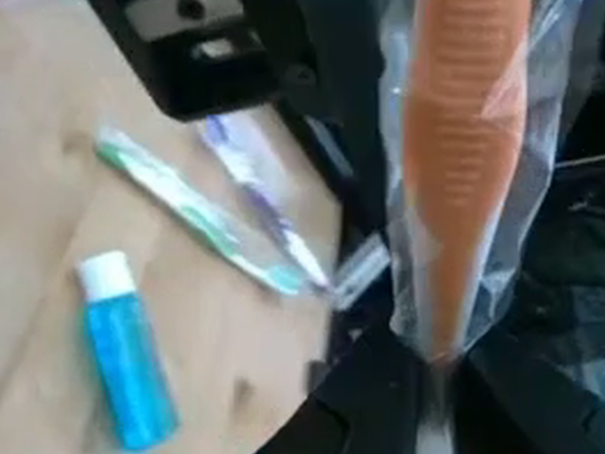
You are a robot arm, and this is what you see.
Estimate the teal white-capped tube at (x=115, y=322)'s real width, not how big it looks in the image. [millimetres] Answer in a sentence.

The physical width of the teal white-capped tube at (x=115, y=322) comes out to 26 millimetres.

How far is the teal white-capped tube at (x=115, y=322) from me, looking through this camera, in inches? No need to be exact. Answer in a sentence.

The camera is separated from the teal white-capped tube at (x=115, y=322) by 13 inches.

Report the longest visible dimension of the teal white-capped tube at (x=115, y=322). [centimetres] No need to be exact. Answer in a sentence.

Judging from the image, the teal white-capped tube at (x=115, y=322) is about 9 centimetres long.

